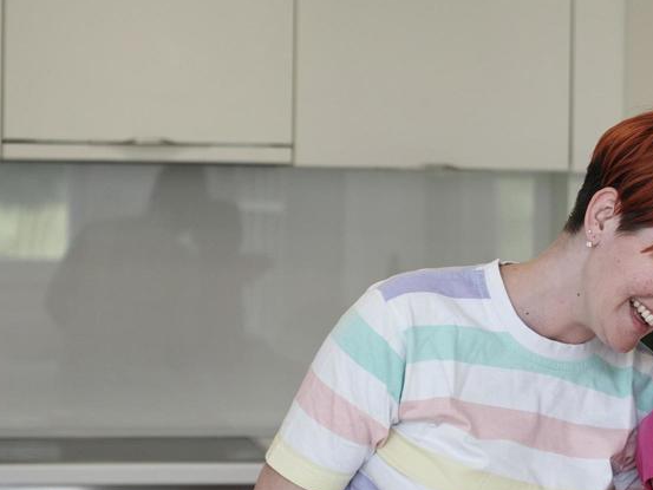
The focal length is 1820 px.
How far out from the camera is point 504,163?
12.4 ft

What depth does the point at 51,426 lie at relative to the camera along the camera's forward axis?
13.2 ft

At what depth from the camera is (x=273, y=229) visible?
13.4 ft

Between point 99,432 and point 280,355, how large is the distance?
0.42m

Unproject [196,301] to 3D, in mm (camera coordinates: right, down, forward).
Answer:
(-283, 126, 4081)

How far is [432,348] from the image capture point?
1.80 metres

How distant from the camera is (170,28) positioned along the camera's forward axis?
3676mm

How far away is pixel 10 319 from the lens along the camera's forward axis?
4035 mm

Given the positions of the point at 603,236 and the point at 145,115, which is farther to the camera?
the point at 145,115

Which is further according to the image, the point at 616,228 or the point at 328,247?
the point at 328,247

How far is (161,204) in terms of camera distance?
407cm

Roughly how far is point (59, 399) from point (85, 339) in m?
0.14

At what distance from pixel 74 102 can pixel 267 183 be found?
0.58m

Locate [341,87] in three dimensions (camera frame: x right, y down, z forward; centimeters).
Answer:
(3, -32, 372)

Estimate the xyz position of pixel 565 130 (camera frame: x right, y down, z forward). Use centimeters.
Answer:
(50, -24, 380)

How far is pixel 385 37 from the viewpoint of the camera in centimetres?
374

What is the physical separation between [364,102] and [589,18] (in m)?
0.52

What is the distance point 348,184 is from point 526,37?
57cm

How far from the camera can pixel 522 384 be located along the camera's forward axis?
1.82 meters

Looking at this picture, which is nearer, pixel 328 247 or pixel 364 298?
pixel 364 298

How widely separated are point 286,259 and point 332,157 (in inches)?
17.0
